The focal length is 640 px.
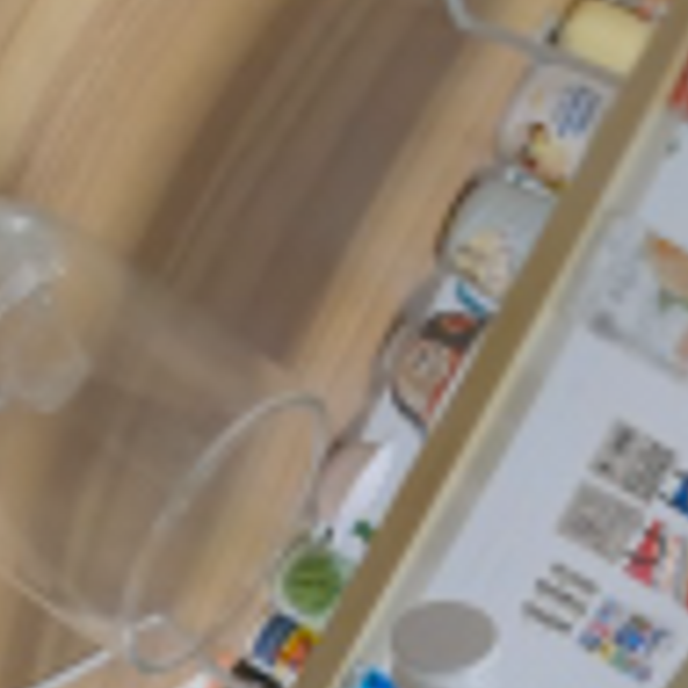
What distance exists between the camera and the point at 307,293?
409mm

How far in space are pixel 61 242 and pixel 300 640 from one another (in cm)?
62.2

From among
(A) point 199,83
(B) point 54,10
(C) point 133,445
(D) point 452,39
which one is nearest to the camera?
(C) point 133,445

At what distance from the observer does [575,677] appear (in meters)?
1.773

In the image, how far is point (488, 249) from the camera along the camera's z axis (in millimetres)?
556

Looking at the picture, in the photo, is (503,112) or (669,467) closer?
(503,112)

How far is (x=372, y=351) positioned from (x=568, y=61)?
316 millimetres

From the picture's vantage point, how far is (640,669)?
1.700 metres

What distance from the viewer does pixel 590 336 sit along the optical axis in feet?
6.141

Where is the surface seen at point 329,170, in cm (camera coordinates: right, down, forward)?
(-1.0, -10.1, 35.6)

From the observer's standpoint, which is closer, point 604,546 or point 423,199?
point 423,199

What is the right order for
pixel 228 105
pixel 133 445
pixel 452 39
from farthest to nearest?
pixel 452 39
pixel 228 105
pixel 133 445

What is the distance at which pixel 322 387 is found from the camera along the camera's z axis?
512 millimetres

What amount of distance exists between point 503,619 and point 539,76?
5.892 ft

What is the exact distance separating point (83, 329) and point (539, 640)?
2.087 m

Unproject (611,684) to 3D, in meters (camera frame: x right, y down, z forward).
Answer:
(0.874, 1.101, 1.727)

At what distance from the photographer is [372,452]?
1.991 feet

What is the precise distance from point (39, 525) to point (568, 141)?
54.3 cm

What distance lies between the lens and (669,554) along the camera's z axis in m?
1.717

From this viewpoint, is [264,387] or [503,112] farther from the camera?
[503,112]

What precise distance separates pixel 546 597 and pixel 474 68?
1808 mm

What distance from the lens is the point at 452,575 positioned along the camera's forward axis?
194.5 centimetres

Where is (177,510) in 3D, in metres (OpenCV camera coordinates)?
(-0.024, 0.023, 0.086)
